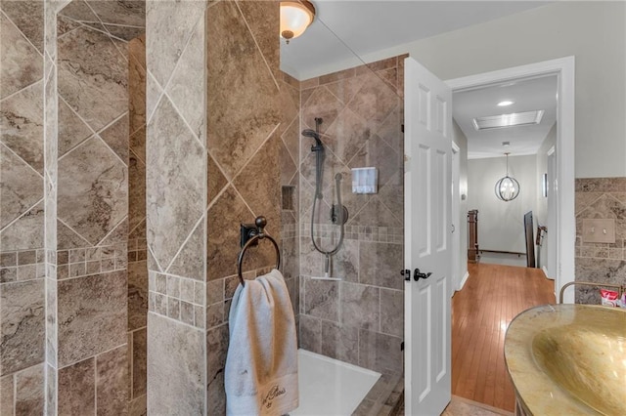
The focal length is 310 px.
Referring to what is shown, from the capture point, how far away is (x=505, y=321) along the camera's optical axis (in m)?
3.48

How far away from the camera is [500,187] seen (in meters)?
7.65

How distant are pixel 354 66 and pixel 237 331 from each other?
6.92ft

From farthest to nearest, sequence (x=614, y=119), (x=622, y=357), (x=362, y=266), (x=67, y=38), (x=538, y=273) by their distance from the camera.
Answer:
(x=538, y=273) > (x=362, y=266) > (x=614, y=119) > (x=67, y=38) > (x=622, y=357)

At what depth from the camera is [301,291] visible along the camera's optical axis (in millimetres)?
2230

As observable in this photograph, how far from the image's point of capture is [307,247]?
7.54 feet

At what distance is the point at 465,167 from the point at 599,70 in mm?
3885

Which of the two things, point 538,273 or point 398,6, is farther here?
point 538,273

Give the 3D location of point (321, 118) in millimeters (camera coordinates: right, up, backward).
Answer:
(60, 644, -2242)

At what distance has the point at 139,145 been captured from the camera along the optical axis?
1.41 m

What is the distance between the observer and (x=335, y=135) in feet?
7.39

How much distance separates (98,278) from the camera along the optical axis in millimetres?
1223

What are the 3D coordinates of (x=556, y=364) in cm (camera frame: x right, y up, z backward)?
(60, -39, -78)

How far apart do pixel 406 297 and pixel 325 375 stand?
0.91m

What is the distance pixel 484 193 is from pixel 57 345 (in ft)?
28.6

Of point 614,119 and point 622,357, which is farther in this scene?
point 614,119

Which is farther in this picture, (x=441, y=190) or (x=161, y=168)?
(x=441, y=190)

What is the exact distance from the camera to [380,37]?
6.94 ft

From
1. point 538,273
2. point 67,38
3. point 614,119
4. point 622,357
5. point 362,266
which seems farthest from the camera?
point 538,273

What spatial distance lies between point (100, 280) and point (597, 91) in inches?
100

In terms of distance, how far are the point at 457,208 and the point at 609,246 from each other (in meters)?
3.00

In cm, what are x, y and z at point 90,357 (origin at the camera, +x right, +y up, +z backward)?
(-85, -57, -119)

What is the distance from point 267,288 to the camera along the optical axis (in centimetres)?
83
